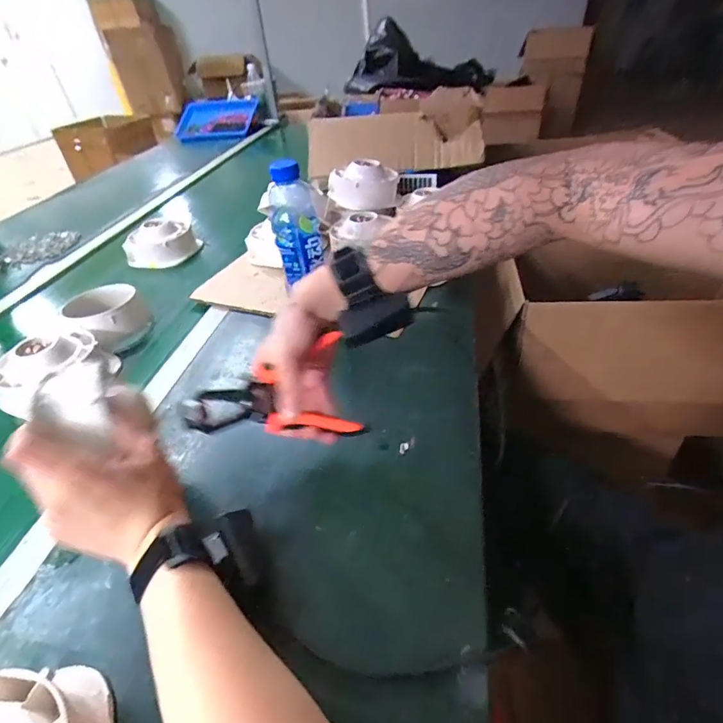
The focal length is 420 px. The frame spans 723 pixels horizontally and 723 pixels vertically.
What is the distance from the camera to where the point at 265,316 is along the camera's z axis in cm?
69.0

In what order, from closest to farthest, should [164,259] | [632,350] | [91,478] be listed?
[91,478] → [632,350] → [164,259]

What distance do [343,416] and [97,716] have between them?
0.296 m

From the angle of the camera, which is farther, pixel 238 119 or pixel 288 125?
pixel 288 125

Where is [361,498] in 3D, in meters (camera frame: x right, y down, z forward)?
(0.000, 0.137, 0.422)

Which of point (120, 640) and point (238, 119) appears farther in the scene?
point (238, 119)

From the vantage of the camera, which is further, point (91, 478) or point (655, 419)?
point (655, 419)

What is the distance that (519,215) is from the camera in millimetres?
354

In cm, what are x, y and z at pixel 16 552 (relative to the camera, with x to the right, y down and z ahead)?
(-33.0, 18.3, 40.6)

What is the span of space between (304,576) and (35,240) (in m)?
1.054

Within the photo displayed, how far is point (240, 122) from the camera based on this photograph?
1.797 meters

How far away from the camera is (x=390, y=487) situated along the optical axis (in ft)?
1.412

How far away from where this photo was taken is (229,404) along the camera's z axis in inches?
16.15

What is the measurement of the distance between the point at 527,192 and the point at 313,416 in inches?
11.03

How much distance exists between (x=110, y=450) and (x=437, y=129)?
3.583 feet

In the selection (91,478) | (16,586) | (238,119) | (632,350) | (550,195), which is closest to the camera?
(91,478)

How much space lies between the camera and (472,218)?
1.193 feet

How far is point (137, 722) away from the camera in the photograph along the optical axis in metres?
0.300

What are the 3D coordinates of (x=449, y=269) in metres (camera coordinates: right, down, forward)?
(0.082, -0.085, 0.393)

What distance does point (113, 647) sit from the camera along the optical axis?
13.15 inches

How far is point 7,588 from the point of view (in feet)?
1.246

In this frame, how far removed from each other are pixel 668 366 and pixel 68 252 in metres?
1.267

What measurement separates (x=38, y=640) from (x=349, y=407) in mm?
327
